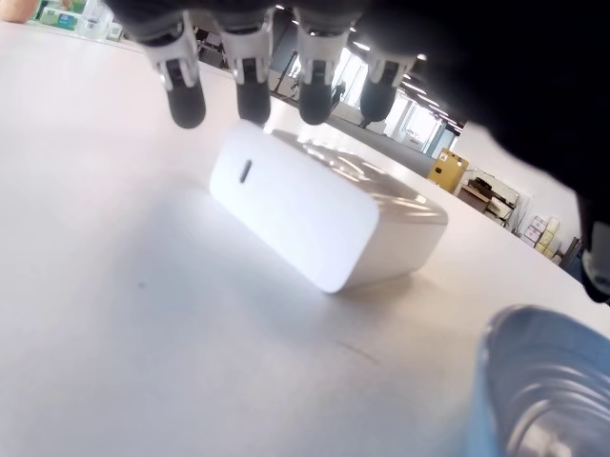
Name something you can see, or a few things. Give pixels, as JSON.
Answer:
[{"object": "white block-shaped charger", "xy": [315, 224]}]

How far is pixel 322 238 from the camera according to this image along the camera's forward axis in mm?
129

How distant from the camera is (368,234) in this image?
112mm

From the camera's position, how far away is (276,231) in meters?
0.140

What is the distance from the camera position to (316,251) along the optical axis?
13.2cm
